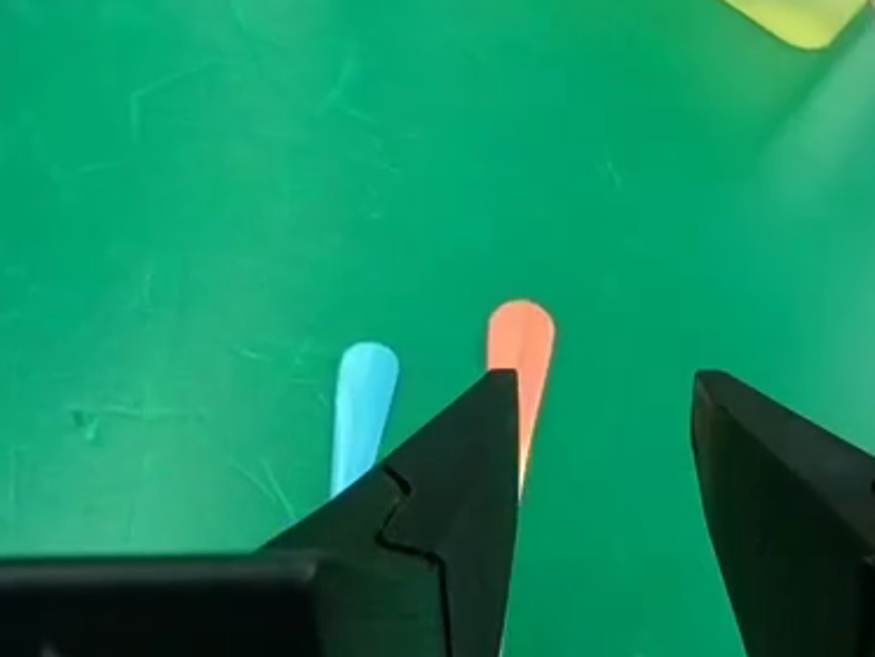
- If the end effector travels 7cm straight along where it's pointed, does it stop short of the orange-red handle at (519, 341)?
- Yes.
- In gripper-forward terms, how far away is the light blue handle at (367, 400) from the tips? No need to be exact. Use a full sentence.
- The gripper's remaining advance to be level with the light blue handle at (367, 400) is 4in.
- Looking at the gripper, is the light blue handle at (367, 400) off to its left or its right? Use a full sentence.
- Horizontally, the light blue handle at (367, 400) is offset from the gripper to the left.
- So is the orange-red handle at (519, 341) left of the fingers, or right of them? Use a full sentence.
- For alignment with the orange-red handle at (519, 341), the direction of travel is left.
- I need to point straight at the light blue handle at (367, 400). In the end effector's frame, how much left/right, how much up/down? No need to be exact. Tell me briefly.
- Go 2in to the left and 2in down.
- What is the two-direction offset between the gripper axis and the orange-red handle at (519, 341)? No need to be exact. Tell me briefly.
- Move 1in to the left and 2in down.
